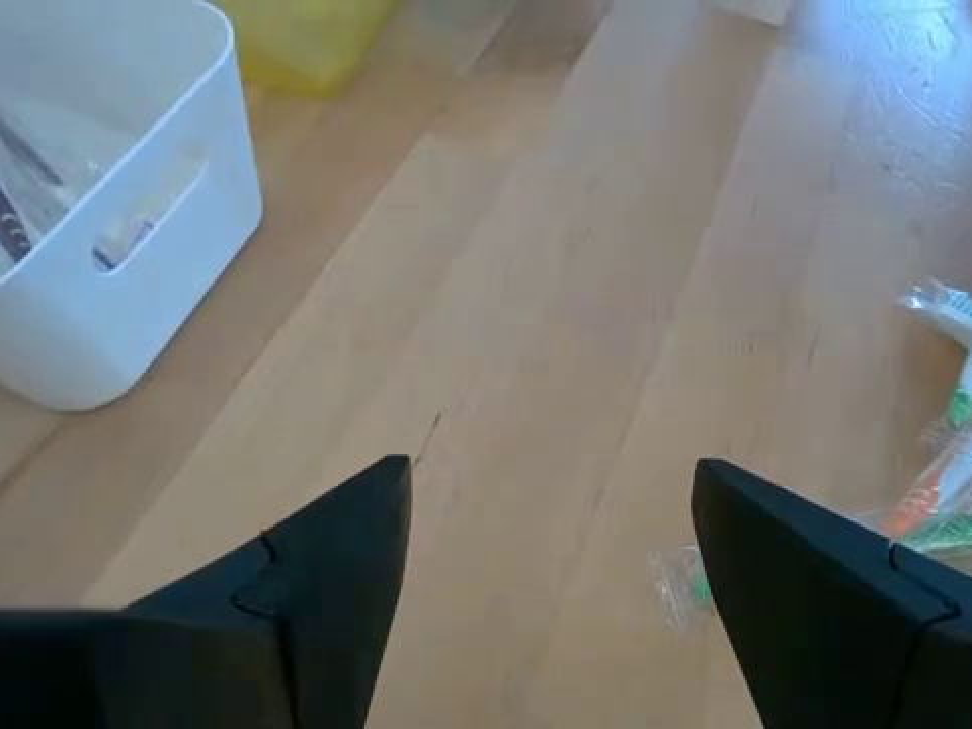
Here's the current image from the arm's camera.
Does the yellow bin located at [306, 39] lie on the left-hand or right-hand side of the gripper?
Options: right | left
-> left
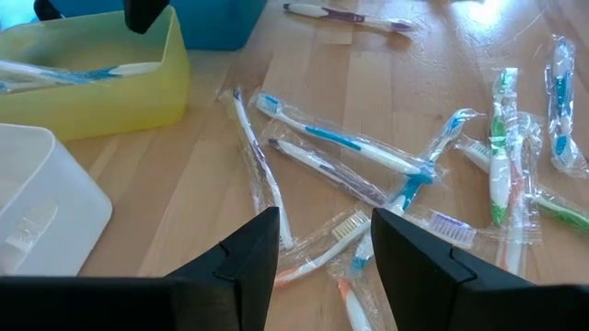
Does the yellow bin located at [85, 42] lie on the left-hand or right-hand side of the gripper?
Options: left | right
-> left
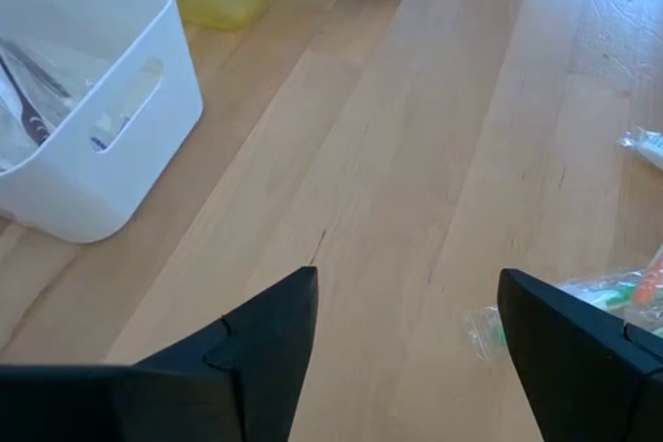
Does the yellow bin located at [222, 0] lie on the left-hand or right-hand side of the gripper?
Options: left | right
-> left
